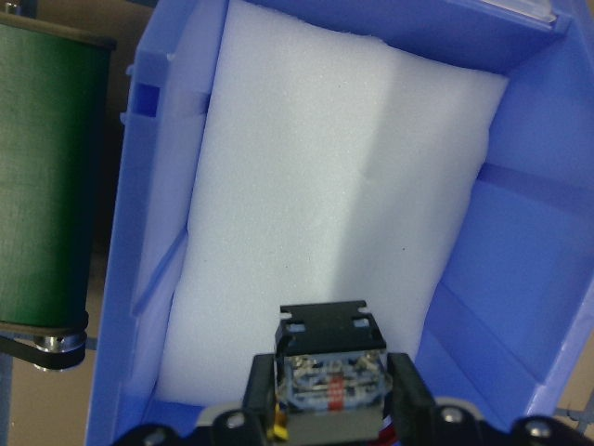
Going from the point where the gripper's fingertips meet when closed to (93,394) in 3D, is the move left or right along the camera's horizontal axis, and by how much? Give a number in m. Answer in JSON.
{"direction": "left", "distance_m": 0.095}

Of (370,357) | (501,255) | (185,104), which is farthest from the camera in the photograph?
(501,255)

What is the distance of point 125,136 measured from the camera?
0.146 m

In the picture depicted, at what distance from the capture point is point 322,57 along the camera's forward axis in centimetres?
24.8

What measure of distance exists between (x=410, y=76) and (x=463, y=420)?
201 mm

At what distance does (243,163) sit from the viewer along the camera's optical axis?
25.9 cm

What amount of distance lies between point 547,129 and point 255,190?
0.165m

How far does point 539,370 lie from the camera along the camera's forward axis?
0.660 feet

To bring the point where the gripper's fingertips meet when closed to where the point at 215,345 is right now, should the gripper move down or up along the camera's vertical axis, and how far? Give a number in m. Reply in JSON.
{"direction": "down", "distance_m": 0.024}

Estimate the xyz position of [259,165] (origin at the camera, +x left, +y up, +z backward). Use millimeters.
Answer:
(26, 33, -261)

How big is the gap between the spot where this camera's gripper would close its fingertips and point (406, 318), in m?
0.154

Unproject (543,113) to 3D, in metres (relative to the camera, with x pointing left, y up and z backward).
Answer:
(-0.128, 0.057, -0.228)

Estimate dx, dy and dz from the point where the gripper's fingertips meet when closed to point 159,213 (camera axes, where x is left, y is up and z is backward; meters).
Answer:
(0.069, 0.063, -0.014)

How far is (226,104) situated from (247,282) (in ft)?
0.367

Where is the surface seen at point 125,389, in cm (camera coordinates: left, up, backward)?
(7.3, -7.0, -17.7)

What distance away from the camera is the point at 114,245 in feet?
0.514

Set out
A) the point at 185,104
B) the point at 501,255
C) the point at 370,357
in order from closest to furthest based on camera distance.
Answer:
1. the point at 370,357
2. the point at 185,104
3. the point at 501,255

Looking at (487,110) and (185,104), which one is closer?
(185,104)

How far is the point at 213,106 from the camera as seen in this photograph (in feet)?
0.813

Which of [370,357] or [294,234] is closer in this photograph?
[370,357]

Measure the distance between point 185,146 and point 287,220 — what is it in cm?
9.2

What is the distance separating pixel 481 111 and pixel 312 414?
8.19 inches

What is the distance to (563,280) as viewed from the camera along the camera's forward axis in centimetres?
19.9

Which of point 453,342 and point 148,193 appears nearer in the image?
point 148,193

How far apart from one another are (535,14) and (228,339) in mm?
257

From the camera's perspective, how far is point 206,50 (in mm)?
202

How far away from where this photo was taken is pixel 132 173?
0.150 m
